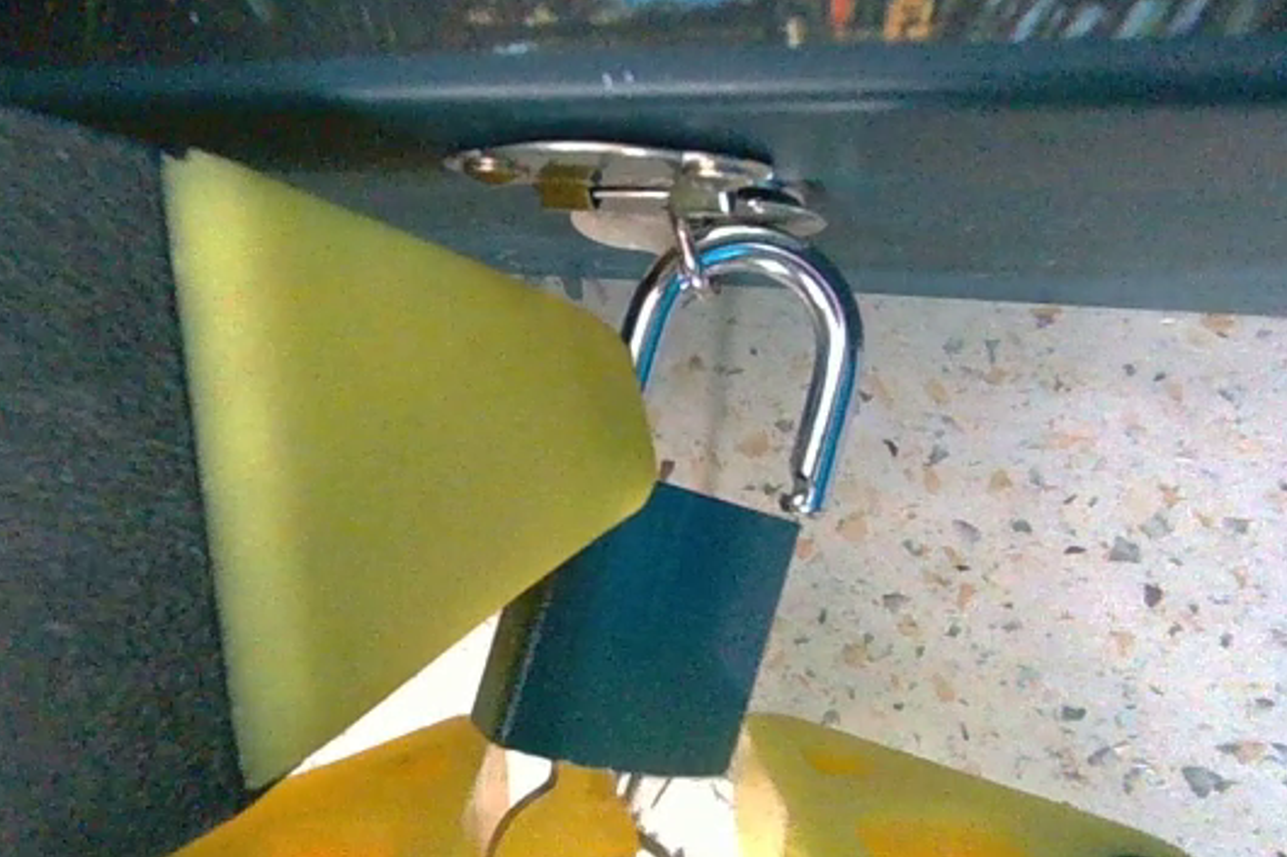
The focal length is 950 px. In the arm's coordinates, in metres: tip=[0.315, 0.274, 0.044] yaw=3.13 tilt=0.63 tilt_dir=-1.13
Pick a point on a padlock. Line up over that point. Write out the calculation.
Padlock: at (642, 630)
Going straight down, the gripper lands at: (619, 763)
Gap right in the picture ≈ 0.004 m
Gap up in the picture ≈ 0.013 m
Picture right, in the arm's axes = (cos(yaw), sin(yaw)) = (cos(3.13), sin(3.13)) = (-1.000, 0.012)
Picture up, in the arm's axes = (-sin(yaw), cos(yaw)) = (-0.012, -1.000)
Move = gap right × picture right + gap up × picture up = 0.004 × (-1.000, 0.012) + 0.013 × (-0.012, -1.000) = (-0.004, -0.013) m
New position = tip + move = (0.315, 0.274) + (-0.004, -0.013) = (0.311, 0.261) m
Distance to move = √((-0.004)² + (-0.013)²) = 0.014 m
Lined up already (within 0.02 m)? 0.014 < 0.02, so yes
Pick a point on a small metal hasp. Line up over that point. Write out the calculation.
Small metal hasp: at (627, 185)
Going straight down, the gripper lands at: (619, 763)
Gap right in the picture ≈ 0.007 m
Gap up in the picture ≈ 0.051 m
Picture right, in the arm's axes = (cos(yaw), sin(yaw)) = (cos(3.13), sin(3.13)) = (-1.000, 0.012)
Picture up, in the arm's axes = (-sin(yaw), cos(yaw)) = (-0.012, -1.000)
Move = gap right × picture right + gap up × picture up = 0.007 × (-1.000, 0.012) + 0.051 × (-0.012, -1.000) = (-0.008, -0.051) m
New position = tip + move = (0.315, 0.274) + (-0.008, -0.051) = (0.307, 0.223) m
Distance to move = √((-0.008)² + (-0.051)²) = 0.052 m
Lined up already (within 0.02 m)? 0.052 ≥ 0.02, so no
